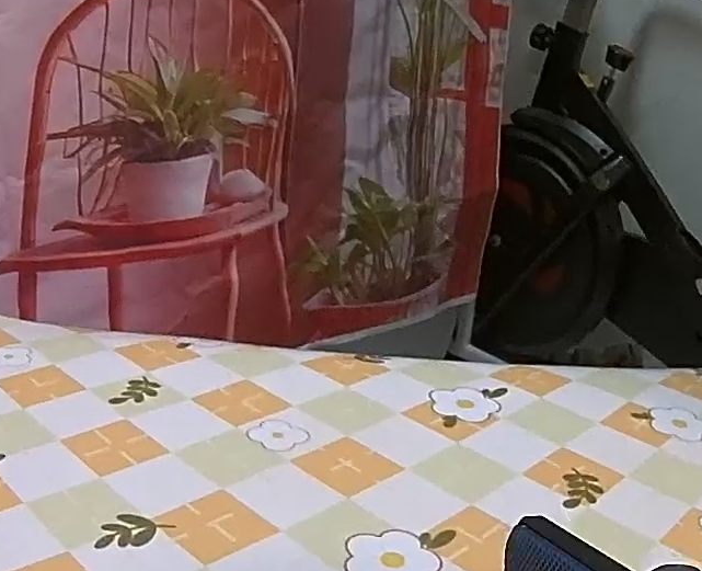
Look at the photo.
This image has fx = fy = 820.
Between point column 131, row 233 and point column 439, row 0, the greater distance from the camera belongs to point column 439, row 0.
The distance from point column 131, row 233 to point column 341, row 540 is 68 centimetres.
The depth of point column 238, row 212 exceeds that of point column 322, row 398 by 53 centimetres.
